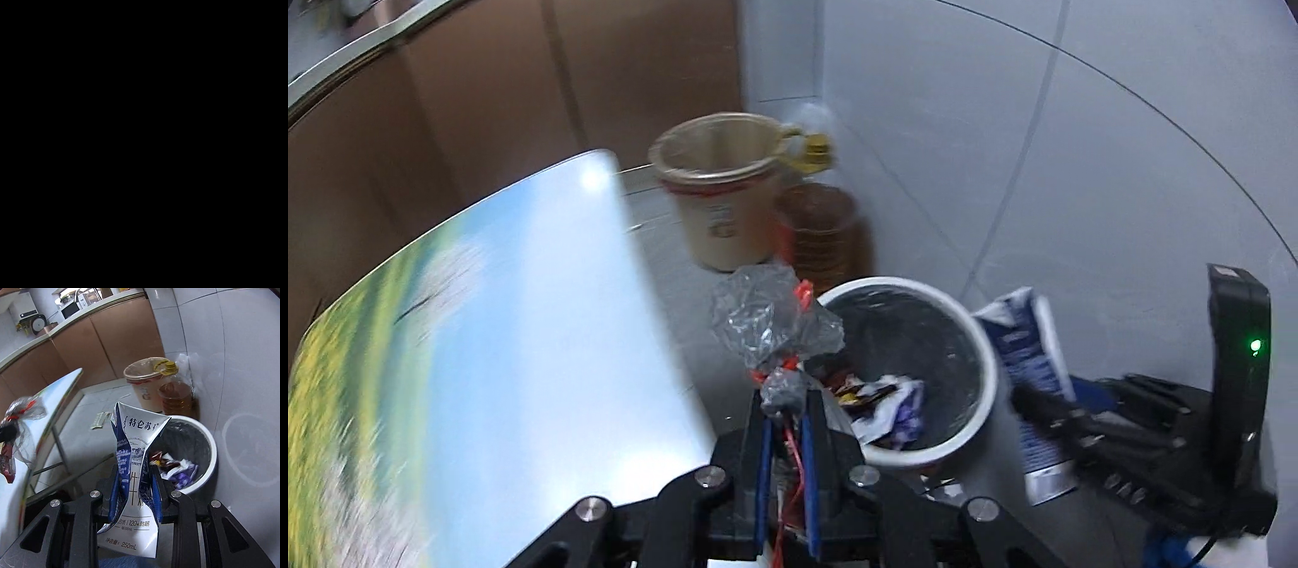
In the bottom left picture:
How far is the white bin at [207, 460] from where the picture was taken? A rough figure will do.
Answer:
~33 centimetres
Could you estimate how far the flattened milk carton at [134, 460] is from the camera? A rough figure will do.
Answer:
~10 centimetres
Could you estimate how far the surface at [77, 439] is from the camera? A rough figure will do.
Answer:
~88 centimetres
Depth to the surface at [217, 477], please. A rough figure will do.
Answer:
~30 centimetres
Camera-to-surface at [48, 418] range? A rough figure will do.
Answer:
~23 centimetres
At what distance from the camera does the surface at [82, 330] appear? A rough figure will do.
Answer:
~78 centimetres
Checking: how far is the surface at [83, 482] from my camera right now? A rough figure will do.
Answer:
~62 centimetres
